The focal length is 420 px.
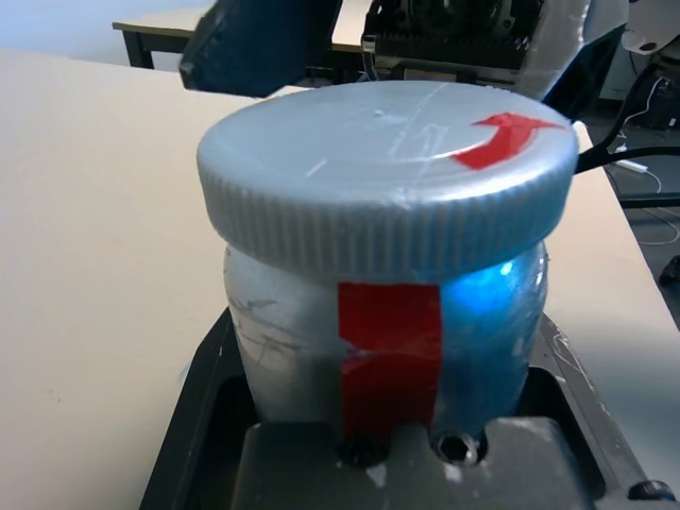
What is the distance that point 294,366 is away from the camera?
6.6 cm

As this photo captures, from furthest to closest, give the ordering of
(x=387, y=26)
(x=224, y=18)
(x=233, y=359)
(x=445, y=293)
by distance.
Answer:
(x=387, y=26) > (x=224, y=18) > (x=233, y=359) > (x=445, y=293)

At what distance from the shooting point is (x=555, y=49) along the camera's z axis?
137 millimetres

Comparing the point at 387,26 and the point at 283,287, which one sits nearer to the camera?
the point at 283,287

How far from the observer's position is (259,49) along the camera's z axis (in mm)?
125

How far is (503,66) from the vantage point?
0.483ft

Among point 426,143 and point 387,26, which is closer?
point 426,143

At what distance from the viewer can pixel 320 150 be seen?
62 millimetres

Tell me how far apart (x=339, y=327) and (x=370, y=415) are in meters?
0.016

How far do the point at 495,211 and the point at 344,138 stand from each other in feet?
0.087

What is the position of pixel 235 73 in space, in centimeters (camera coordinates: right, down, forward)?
(-3.1, -5.3, 12.1)

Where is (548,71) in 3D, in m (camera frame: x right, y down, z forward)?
(0.068, -0.062, 0.138)

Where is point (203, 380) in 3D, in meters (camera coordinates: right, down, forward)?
(-0.026, 0.023, 0.078)

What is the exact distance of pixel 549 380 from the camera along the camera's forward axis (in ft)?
0.248

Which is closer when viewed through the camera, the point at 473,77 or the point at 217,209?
the point at 217,209

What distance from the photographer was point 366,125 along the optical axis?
0.228ft

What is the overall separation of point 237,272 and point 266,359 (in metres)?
0.015

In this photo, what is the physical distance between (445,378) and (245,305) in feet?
0.110

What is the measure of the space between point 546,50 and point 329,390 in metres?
0.135

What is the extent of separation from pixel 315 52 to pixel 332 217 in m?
0.119

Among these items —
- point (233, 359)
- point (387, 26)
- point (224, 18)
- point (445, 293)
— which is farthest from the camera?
point (387, 26)

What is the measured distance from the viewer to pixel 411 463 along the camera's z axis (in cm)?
5.8

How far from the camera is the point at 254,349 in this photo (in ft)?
0.232
